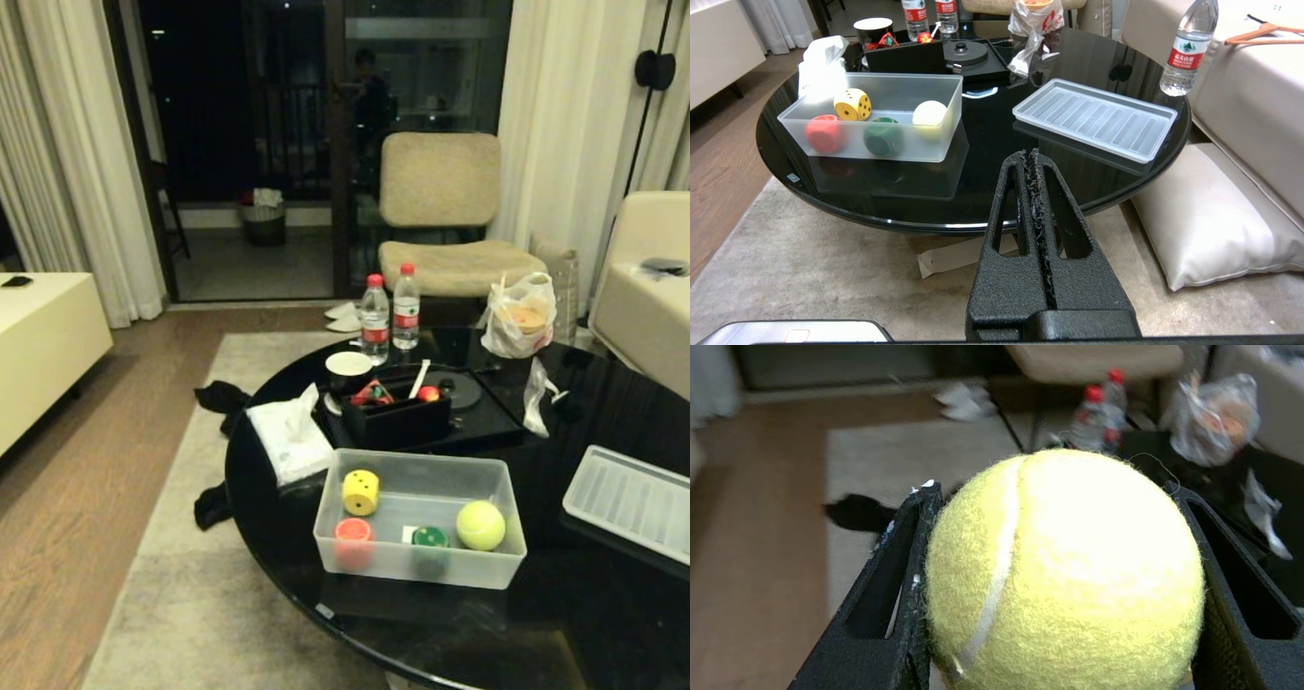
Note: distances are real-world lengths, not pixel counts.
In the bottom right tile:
Q1. What distance is there between the spot at pixel (842, 560) and the spot at pixel (960, 401)?
A1. 1.06 m

Q2. Depth-wise, how much farther is the spot at pixel (960, 401) than the spot at pixel (842, 560)?
A2. 0.78 m

Q3. Say how far the spot at pixel (1285, 459) is from the spot at pixel (883, 401).
A3. 1.62 m

Q4. Please give distance of the spot at pixel (787, 620) from the spot at pixel (757, 656).
A4. 0.11 m

Q5. What's the distance to the spot at pixel (1142, 412) from the camera position?
A5. 1.94 m

Q6. For this image, determine the depth of the spot at pixel (1285, 459).
A6. 1.08 m

Q7. Which is at less depth: the spot at pixel (787, 620) or the spot at pixel (883, 401)?
A7. The spot at pixel (787, 620)

Q8. From the viewpoint of this shot, is the spot at pixel (757, 656) under 0.56 m away? Return a boolean.
A8. False

